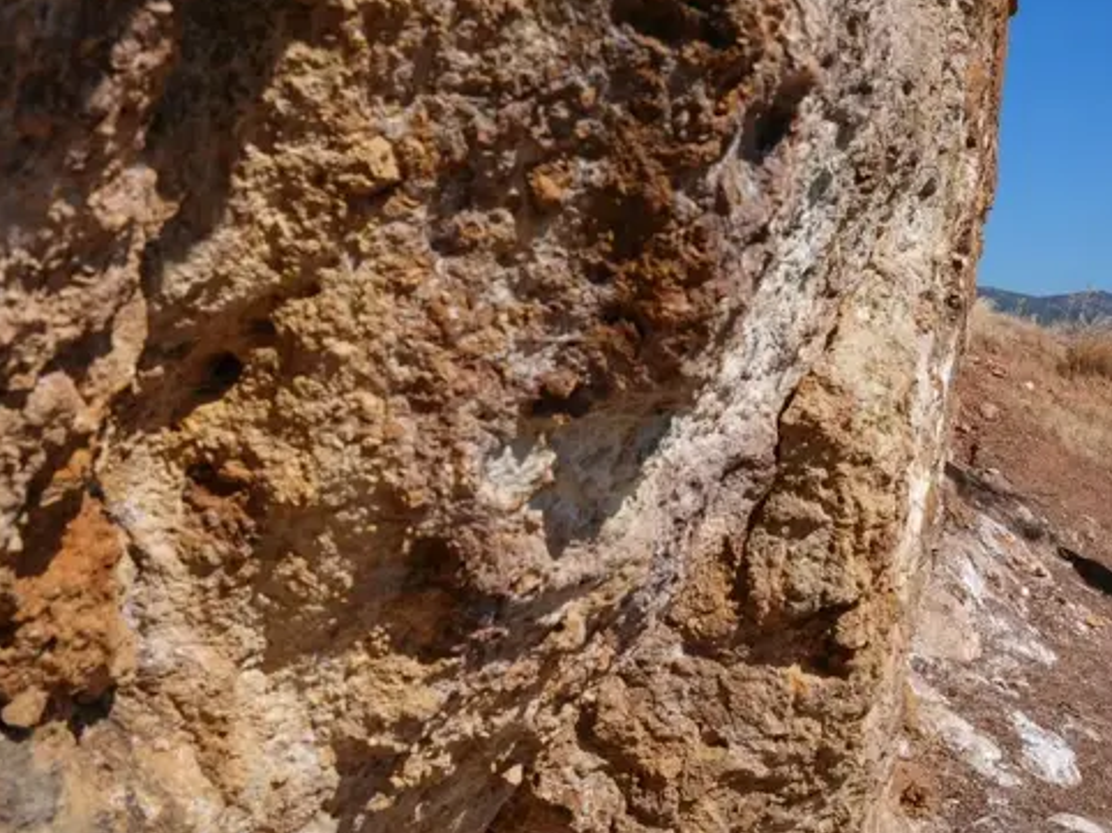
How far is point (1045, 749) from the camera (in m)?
4.936
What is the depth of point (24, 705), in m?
1.368
